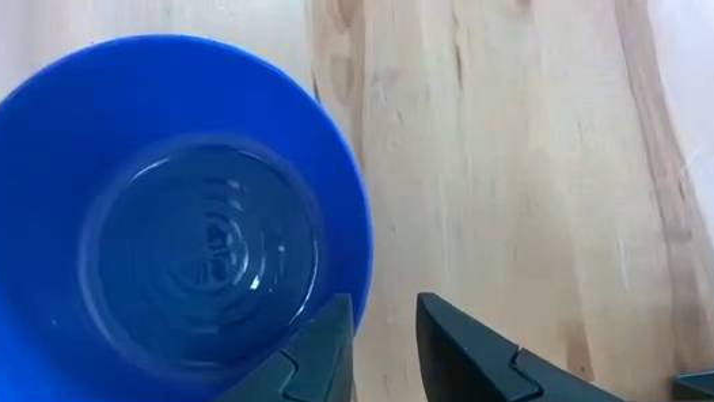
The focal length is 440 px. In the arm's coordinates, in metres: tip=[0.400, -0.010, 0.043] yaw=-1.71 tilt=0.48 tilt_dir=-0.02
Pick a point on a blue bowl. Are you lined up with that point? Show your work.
Blue bowl: pixel (144, 90)
Spot straight below the gripper: (389, 309)
Gap right in the image: about -0.077 m
Gap up in the image: about 0.069 m
Image right, in the arm's axes = (cos(yaw), sin(yaw)) = (cos(-1.71), sin(-1.71)) = (-0.139, -0.990)
Image up, in the arm's axes = (-sin(yaw), cos(yaw)) = (0.990, -0.139)
Move = gap right * image right + gap up * image up = -0.077 * (-0.139, -0.990) + 0.069 * (0.990, -0.139) = (0.079, 0.067) m
New position = tip + move = (0.400, -0.010) + (0.079, 0.067) = (0.479, 0.057) m
Distance to move = sqrt(0.079^2 + 0.067^2) = 0.104 m
Lined up (within 0.02 m)? 0.104 >= 0.02, so no
